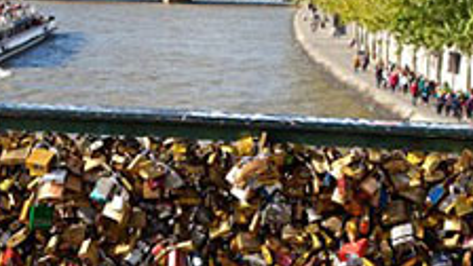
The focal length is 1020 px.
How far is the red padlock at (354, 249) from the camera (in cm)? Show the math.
Opposite edges: (337, 254), (368, 246)
Real size ≈ 8.5 cm
Size in the image = √((368 - 337)² + (254 - 246)²) = 32 px
Depth = focal length × real size / size in the image = 1020 × 8.5 / 32 = 270.9 cm
